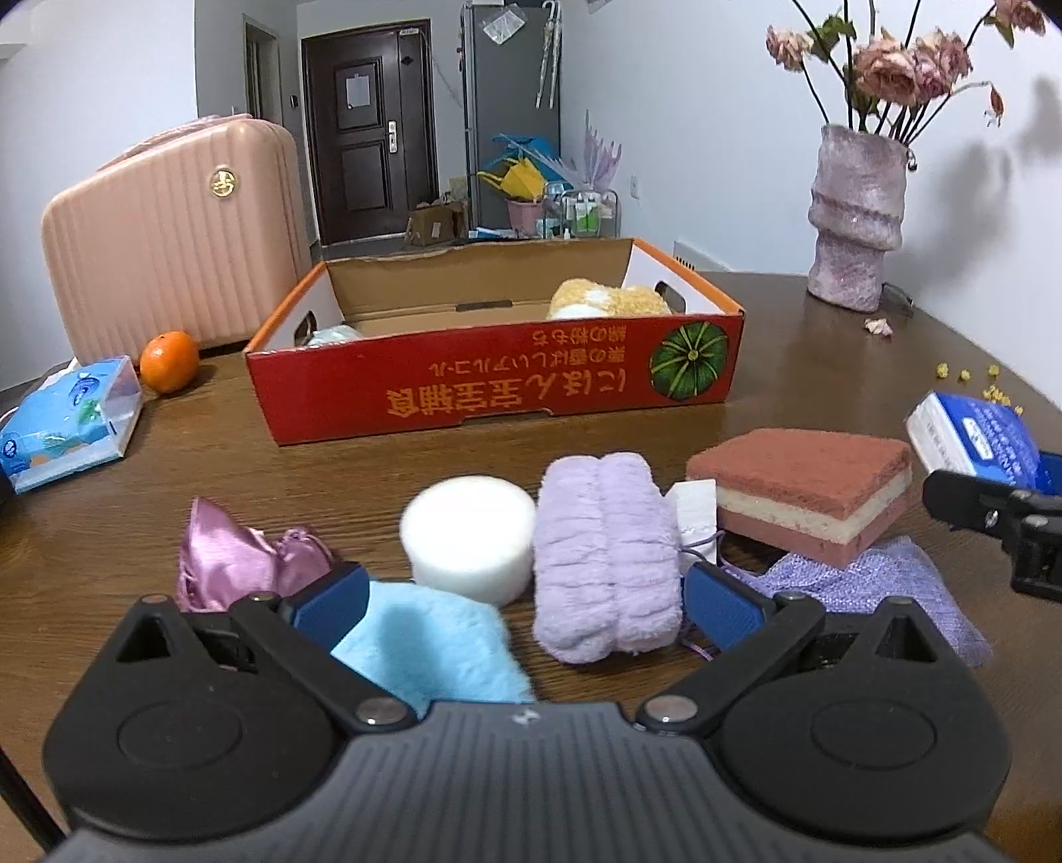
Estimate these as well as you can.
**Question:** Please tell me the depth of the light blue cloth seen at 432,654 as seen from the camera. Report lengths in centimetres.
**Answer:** 15.3 centimetres

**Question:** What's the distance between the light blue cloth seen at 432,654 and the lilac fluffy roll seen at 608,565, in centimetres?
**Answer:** 6.8 centimetres

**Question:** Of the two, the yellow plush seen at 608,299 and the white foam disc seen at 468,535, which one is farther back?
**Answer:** the yellow plush

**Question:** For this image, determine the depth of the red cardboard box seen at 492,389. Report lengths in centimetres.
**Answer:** 30.7 centimetres

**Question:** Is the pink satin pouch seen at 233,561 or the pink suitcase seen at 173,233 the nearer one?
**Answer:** the pink satin pouch

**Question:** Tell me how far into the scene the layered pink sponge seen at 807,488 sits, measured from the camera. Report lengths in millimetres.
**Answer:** 173 millimetres

